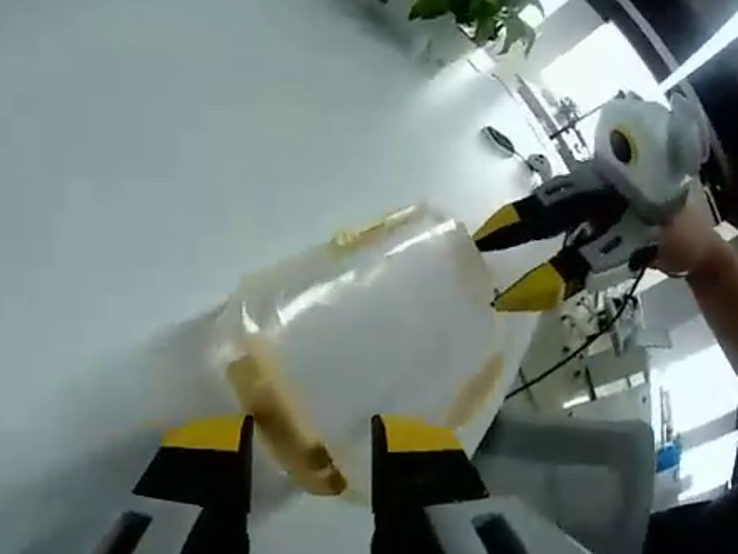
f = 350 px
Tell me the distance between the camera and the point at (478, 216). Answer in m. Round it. 0.46 meters
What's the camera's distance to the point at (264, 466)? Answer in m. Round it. 0.17 meters
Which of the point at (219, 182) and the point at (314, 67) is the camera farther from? the point at (314, 67)
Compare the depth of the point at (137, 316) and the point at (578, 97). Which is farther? the point at (578, 97)
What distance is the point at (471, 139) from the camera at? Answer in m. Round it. 0.58 meters
